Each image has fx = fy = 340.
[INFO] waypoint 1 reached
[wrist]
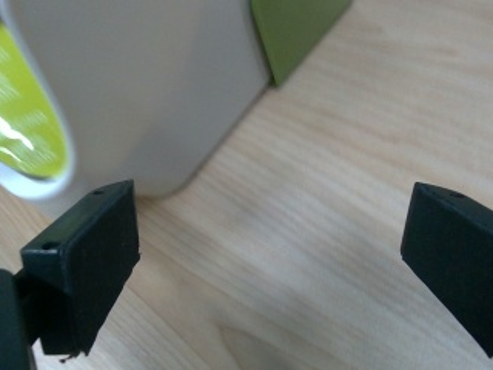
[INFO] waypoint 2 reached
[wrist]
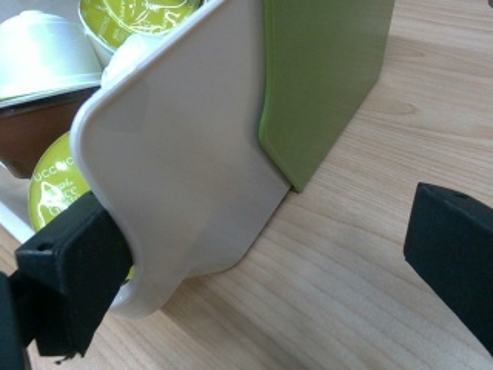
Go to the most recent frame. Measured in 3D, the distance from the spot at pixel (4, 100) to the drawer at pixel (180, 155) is 10 cm.
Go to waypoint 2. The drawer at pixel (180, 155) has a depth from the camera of 8 cm.
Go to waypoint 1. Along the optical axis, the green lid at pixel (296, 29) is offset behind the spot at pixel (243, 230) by 4 cm.
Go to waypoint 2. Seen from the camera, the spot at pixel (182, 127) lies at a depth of 8 cm.
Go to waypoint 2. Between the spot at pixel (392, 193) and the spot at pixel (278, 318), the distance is 9 cm.
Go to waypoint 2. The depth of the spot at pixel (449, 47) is 25 cm.
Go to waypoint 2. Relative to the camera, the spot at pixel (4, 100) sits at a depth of 14 cm.
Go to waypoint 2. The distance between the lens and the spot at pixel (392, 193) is 18 cm.
